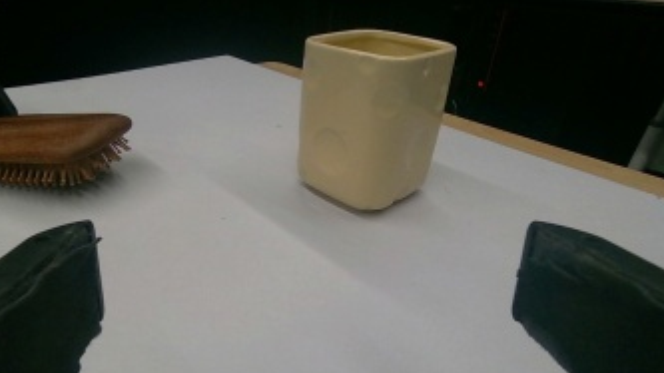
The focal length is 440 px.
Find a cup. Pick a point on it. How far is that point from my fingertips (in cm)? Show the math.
Where the fingertips would meet: pixel (304, 232), depth ≈ 11.2 cm
Cup: pixel (377, 72), depth ≈ 25.4 cm
Ahead = object depth − fingertip depth = 25.4 − 11.2 = 14.2 cm
Right of the fingertips ≈ 5.4 cm
Down from the fingertips ≈ -8.5 cm
Total distance = √(ahead² + right² + down²) = √(14.2² + 5.4² + (-8.5)²) = 17.4 cm
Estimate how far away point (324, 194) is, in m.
0.336
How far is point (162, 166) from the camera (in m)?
0.370
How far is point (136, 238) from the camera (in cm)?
28.2
